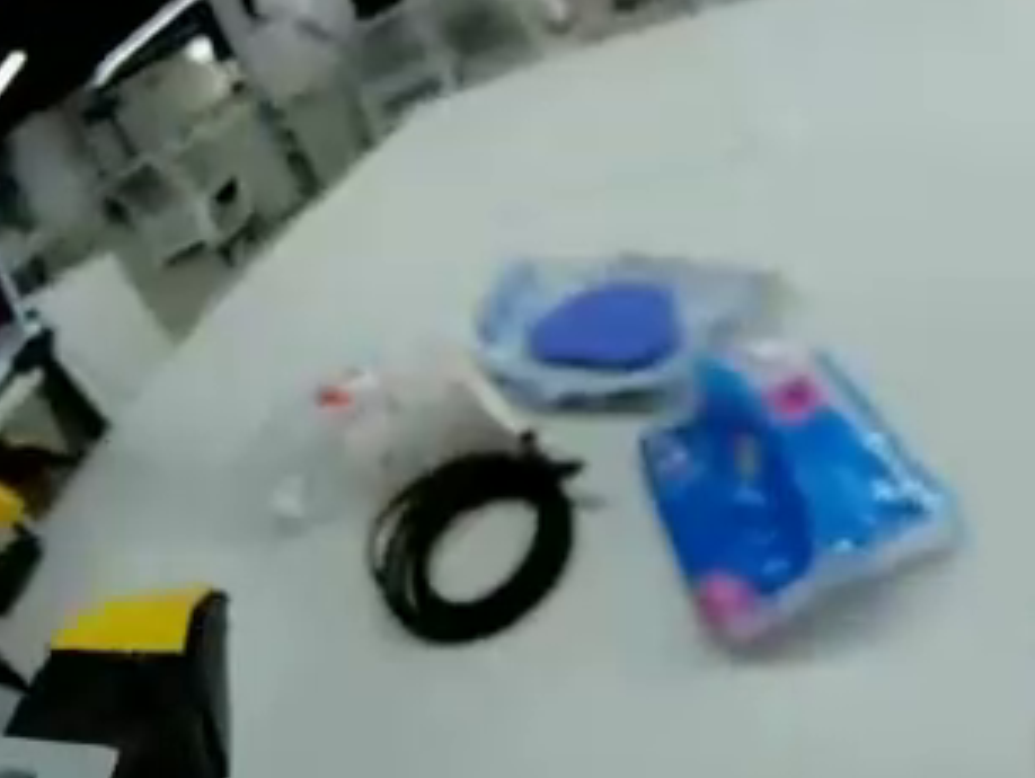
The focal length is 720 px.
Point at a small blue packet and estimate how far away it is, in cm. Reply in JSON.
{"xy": [789, 498], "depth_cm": 27.4}
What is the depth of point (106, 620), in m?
0.080
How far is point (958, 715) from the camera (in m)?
0.191
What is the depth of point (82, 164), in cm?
414.0
